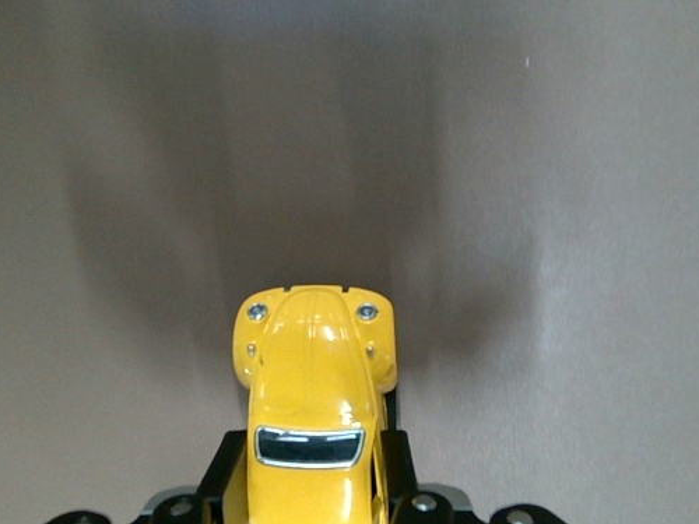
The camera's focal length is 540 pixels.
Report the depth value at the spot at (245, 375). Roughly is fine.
Close to 15 centimetres.

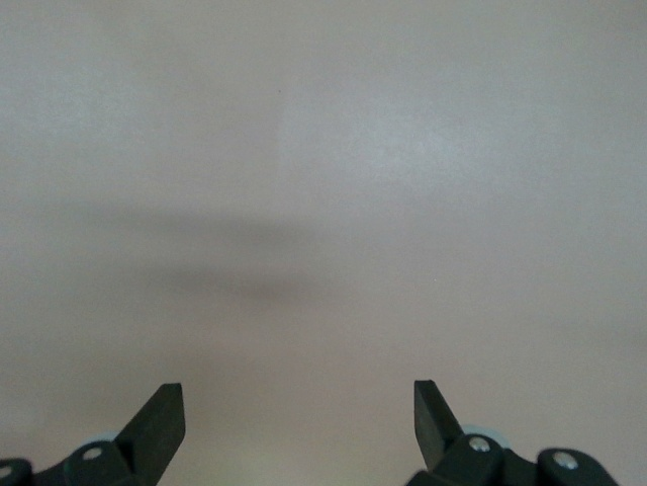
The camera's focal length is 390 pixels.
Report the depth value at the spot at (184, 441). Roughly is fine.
Close to 63 centimetres.

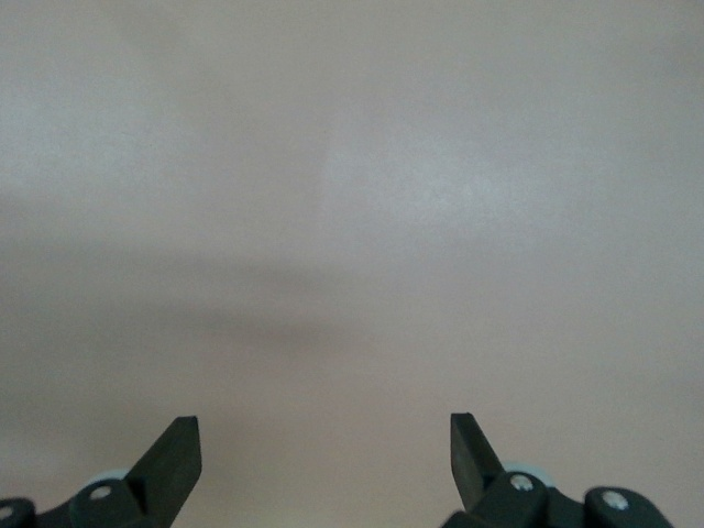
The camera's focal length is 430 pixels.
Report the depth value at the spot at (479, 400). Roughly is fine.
Close to 62 centimetres.

